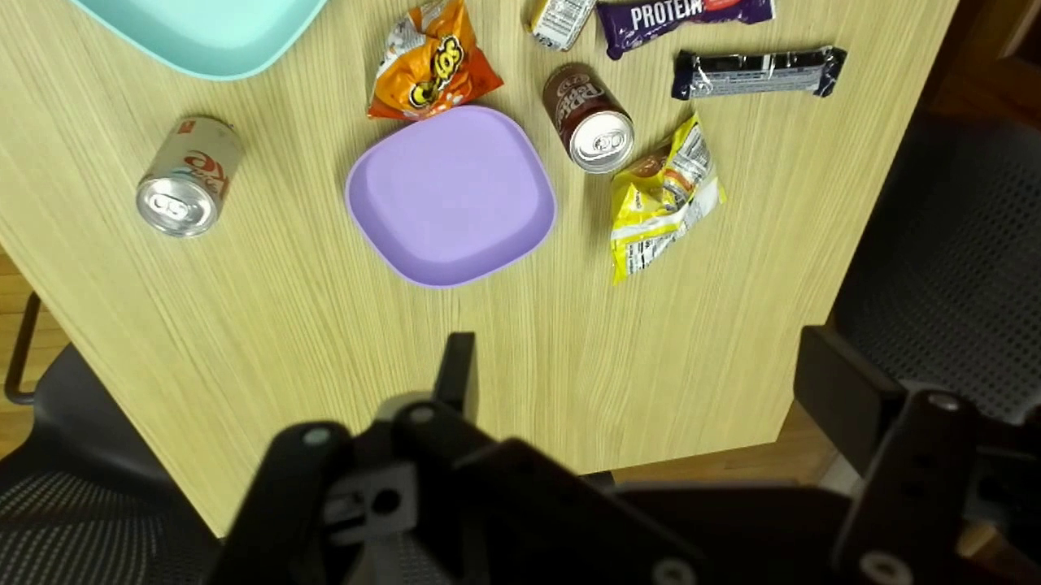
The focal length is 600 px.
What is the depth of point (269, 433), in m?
0.788
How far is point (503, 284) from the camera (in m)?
0.679
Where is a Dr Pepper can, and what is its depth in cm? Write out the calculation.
Location: (581, 114)
Edge pixels: (558, 133), (617, 103)
Apparent span = √((617 − 558)² + (133 − 103)²) = 66 px
True span ≈ 5.2 cm
Depth = focal length × true span ÷ apparent span = 600 × 5.2 ÷ 66 = 47.3 cm
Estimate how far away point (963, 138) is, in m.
0.933
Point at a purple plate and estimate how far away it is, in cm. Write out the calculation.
Location: (453, 195)
Edge pixels: (368, 240), (538, 155)
Apparent span = √((538 − 368)² + (240 − 155)²) = 190 px
True span ≈ 18.4 cm
Depth = focal length × true span ÷ apparent span = 600 × 18.4 ÷ 190 = 58.1 cm
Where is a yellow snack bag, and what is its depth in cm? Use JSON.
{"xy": [663, 204], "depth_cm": 57.9}
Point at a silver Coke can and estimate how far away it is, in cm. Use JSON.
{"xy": [191, 174], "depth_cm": 43.8}
